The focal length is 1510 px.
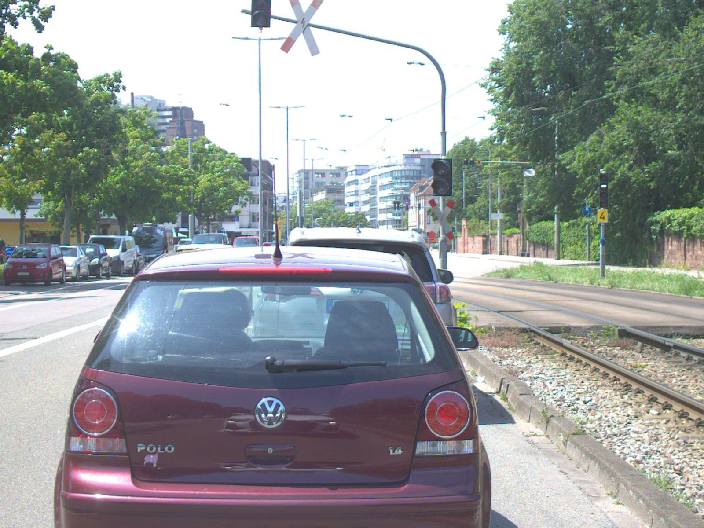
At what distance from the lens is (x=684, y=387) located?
52.4 feet

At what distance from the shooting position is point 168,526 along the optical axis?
5.09 metres

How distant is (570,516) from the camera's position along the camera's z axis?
8.56 metres

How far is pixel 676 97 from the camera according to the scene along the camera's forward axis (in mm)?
69324

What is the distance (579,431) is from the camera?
37.4 ft

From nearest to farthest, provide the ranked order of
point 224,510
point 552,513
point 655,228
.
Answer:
point 224,510
point 552,513
point 655,228

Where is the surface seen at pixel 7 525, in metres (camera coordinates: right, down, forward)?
(-1.82, 1.37, 7.95)

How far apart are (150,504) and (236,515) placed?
311 millimetres

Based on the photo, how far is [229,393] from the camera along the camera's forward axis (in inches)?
205

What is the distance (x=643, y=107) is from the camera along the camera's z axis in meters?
67.2

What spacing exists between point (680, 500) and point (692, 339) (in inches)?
599

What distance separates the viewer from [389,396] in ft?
17.5

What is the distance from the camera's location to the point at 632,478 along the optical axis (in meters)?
9.24

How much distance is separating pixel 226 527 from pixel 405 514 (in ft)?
1.99

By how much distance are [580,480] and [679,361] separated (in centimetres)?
972

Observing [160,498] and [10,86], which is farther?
[10,86]

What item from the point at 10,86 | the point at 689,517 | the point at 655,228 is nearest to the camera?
the point at 689,517

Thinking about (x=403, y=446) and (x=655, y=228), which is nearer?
(x=403, y=446)

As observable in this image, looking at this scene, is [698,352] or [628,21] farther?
[628,21]

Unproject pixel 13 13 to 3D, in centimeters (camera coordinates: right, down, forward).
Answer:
(-1145, -841, 5087)

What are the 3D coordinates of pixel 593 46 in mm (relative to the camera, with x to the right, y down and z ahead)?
(11983, -10698, 74787)

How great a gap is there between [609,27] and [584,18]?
176 inches

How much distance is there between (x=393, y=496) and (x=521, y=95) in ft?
235
